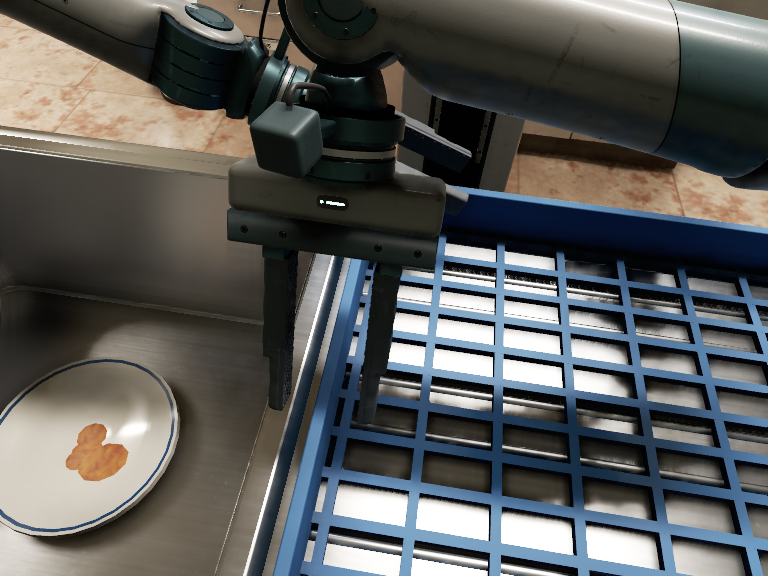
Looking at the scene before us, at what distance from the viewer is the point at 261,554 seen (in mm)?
382

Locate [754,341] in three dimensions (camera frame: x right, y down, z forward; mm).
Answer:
(358, 52, 513)

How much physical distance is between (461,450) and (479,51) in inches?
11.78

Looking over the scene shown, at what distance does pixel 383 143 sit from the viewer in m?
0.297

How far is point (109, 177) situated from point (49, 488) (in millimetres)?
393

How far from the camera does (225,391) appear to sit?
759mm

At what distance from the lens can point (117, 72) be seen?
2322mm

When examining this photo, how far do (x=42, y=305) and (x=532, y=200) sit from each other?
29.88 inches

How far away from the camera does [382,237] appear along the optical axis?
0.315 metres

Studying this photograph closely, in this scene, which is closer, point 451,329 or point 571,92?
point 571,92

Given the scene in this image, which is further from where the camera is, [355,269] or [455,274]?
[455,274]

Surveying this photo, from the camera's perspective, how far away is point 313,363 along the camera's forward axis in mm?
479

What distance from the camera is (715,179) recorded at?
6.747ft

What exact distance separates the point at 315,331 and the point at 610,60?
33.3cm

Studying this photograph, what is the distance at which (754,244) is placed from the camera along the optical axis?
533 millimetres

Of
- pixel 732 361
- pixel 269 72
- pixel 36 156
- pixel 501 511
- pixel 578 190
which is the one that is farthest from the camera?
pixel 578 190

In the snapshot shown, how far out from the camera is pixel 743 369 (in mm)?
497

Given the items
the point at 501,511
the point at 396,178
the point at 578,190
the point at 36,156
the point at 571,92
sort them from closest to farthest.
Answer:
the point at 571,92, the point at 396,178, the point at 501,511, the point at 36,156, the point at 578,190

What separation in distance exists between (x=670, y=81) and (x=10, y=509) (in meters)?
0.783

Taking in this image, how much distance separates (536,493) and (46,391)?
2.164 feet

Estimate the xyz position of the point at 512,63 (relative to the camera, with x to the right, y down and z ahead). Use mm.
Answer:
(63, -110, 260)

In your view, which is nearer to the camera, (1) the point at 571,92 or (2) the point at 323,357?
(1) the point at 571,92

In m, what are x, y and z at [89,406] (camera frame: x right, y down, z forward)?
(-0.404, 0.163, 0.727)
